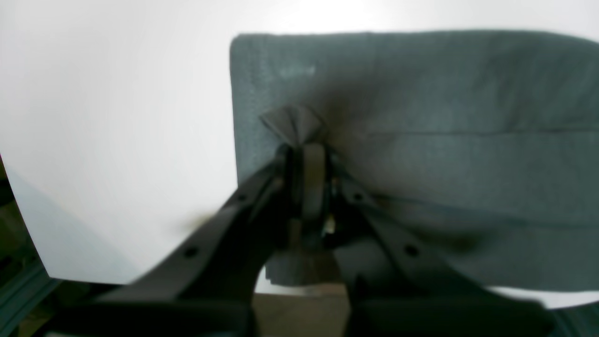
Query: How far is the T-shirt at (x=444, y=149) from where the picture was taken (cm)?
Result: 13.9
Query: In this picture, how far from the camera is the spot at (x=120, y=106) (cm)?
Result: 16.3
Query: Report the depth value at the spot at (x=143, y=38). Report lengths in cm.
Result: 14.7
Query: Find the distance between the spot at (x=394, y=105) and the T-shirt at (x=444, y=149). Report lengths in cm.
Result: 3.8
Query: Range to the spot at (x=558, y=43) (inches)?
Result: 4.8
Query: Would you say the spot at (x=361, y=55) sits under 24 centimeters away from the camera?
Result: Yes
